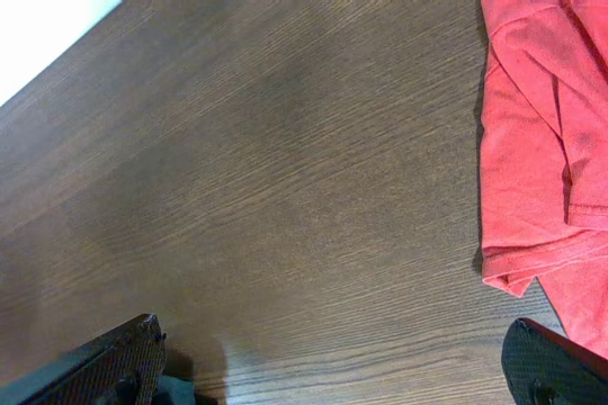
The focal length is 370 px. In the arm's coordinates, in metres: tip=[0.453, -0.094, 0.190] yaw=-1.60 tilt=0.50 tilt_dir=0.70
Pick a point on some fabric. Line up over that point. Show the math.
Fabric: pixel (588, 162)
Where the gripper would land: (424, 232)
Error right in the picture ~ 0.103 m
Error up in the picture ~ 0.052 m
Picture right, in the arm's axes = (cos(yaw), sin(yaw)) = (cos(-1.60), sin(-1.60)) = (-0.029, -1.000)
Picture up, in the arm's axes = (-sin(yaw), cos(yaw)) = (1.000, -0.029)
Move = error right * picture right + error up * picture up = 0.103 * (-0.029, -1.000) + 0.052 * (1.000, -0.029) = (0.049, -0.105) m
Goal = tip + move = (0.453, -0.094) + (0.049, -0.105) = (0.502, -0.199) m
Distance to move = sqrt(0.049**2 + (-0.105)**2) = 0.116 m
Lined up before moving (within 0.02 m)? 0.116 >= 0.02, so no
